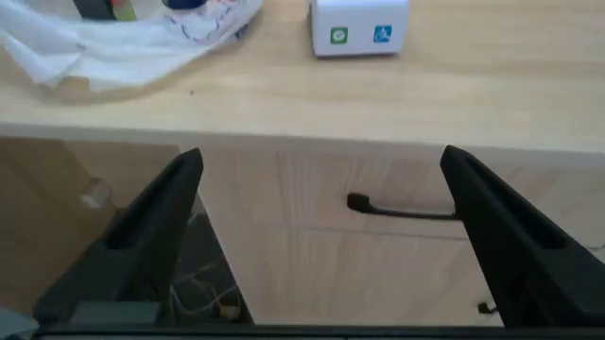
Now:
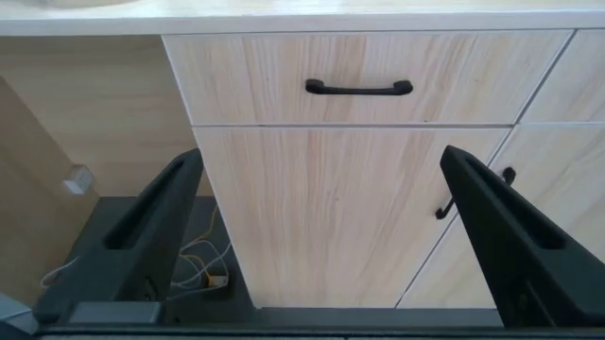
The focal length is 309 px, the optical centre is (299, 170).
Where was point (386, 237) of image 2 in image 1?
[413, 312]
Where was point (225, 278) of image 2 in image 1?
[237, 309]
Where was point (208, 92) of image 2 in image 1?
[231, 195]
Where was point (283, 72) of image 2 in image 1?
[321, 186]
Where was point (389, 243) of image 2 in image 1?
[417, 316]
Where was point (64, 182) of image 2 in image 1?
[82, 196]
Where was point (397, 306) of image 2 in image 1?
out of view
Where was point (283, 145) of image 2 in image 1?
[311, 241]
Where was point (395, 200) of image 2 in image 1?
[431, 290]
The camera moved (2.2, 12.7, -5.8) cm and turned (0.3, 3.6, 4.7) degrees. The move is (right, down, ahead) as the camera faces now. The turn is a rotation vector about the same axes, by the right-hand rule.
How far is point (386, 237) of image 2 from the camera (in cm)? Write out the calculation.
Same point in image 1: (413, 312)
Lens distortion: small
Without the rotation = (413, 312) rotated by (-0.3, -3.6, -4.7) degrees = (403, 302)
Disparity in y = 302 - 237 = 65 px
Pixels from centre = 302 - 170 = 132 px
Depth = (focal length · move down - pixels from centre · move ahead) / disparity = (309 · 12.7 - 132 · (-5.8)) / 65 = (3924.3 - (-765.6)) / 65 = 4689.9 / 65 = 72.2 cm
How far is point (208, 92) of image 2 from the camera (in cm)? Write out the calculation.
Same point in image 1: (231, 195)
Lens distortion: small
Without the rotation = (231, 195) rotated by (-0.3, -3.6, -4.7) degrees = (213, 203)
Disparity in y = 203 - 92 = 111 px
Pixels from centre = 203 - 170 = 33 px
Depth = (focal length · move down - pixels from centre · move ahead) / disparity = (309 · 12.7 - 33 · (-5.8)) / 111 = (3924.3 - (-191.4)) / 111 = 4115.7 / 111 = 37.1 cm
